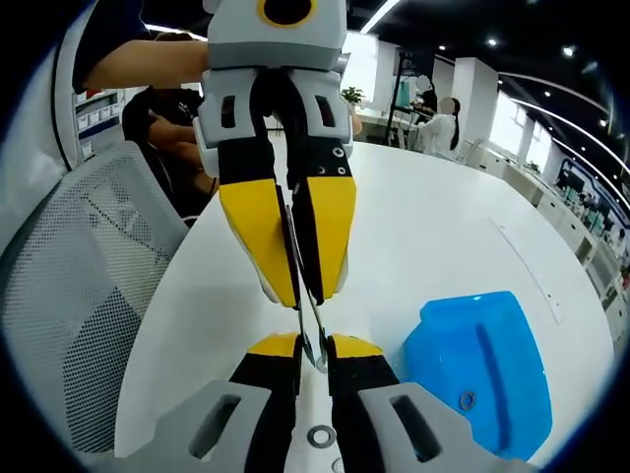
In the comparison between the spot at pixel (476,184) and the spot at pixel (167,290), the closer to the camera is the spot at pixel (167,290).
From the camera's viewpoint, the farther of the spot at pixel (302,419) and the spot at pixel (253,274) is the spot at pixel (253,274).
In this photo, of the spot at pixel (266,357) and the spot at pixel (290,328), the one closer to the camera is the spot at pixel (266,357).
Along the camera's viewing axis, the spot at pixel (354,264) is 22.7cm out.
